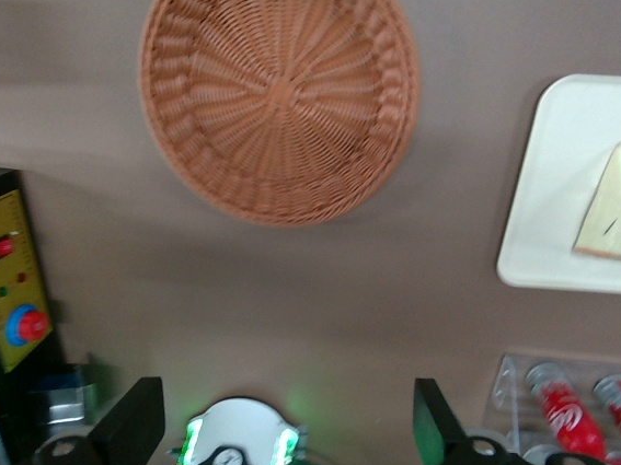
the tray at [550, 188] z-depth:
51.3 cm
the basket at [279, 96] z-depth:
48.9 cm
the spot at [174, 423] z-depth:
75.0 cm
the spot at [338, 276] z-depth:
59.3 cm
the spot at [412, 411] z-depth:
68.7 cm
